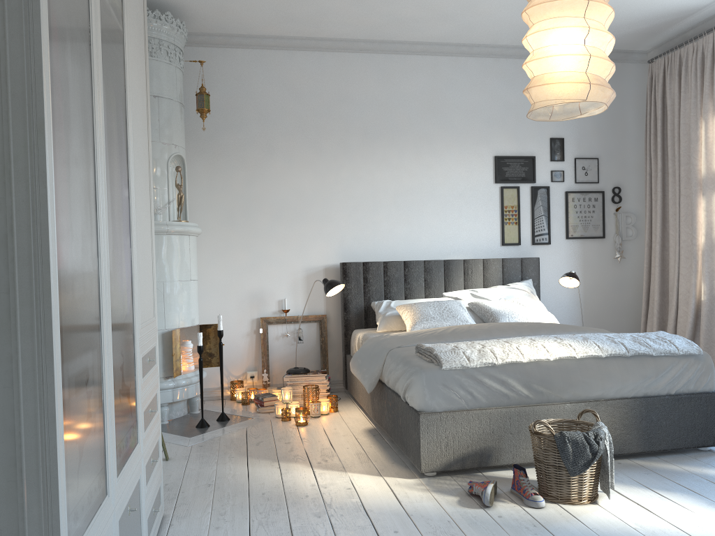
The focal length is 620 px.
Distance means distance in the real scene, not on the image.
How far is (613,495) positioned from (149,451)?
1927 mm

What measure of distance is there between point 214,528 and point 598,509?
1.55 metres

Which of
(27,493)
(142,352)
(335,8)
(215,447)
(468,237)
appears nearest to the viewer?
(27,493)

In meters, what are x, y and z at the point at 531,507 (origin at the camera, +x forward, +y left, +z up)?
(2.56, -0.72, -0.94)

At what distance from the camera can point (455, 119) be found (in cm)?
519

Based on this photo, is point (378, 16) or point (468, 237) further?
point (468, 237)

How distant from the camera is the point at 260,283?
4.92 metres

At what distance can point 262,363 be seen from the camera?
16.0ft

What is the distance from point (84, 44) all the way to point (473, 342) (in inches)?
88.3

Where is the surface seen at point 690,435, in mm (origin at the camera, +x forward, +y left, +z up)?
(3161, -1699, -799)

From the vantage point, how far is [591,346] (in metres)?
3.12

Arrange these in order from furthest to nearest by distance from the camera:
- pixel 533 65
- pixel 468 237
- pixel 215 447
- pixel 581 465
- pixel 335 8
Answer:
pixel 468 237, pixel 335 8, pixel 215 447, pixel 581 465, pixel 533 65

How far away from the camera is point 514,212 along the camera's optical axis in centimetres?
530

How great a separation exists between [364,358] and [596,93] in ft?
7.11

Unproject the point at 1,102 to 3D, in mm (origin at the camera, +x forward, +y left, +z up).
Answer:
(1135, 653, 325)

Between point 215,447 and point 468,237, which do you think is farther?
point 468,237

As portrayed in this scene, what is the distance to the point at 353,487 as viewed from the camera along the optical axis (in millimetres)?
2842

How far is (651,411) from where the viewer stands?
3.12 m

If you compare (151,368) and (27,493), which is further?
(151,368)

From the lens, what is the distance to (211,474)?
3080 mm

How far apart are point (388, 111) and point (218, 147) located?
55.3 inches

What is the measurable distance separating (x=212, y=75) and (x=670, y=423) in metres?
3.96

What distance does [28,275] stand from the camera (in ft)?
3.76
